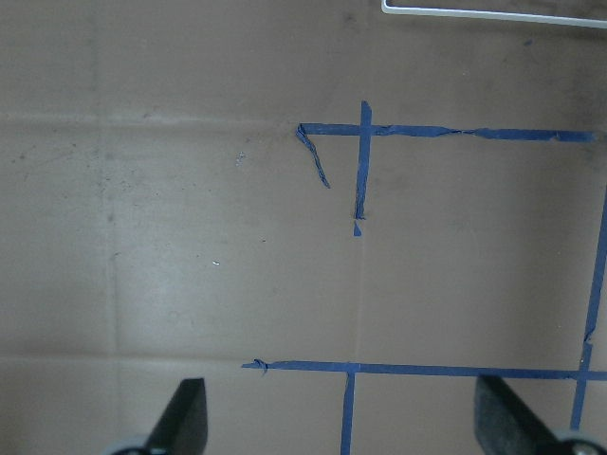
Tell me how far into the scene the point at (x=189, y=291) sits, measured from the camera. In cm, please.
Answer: 44.4 centimeters
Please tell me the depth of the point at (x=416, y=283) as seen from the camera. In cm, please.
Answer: 44.0 centimeters
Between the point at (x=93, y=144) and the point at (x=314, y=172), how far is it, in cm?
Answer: 21.4 centimeters
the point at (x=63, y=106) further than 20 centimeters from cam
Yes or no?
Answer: yes
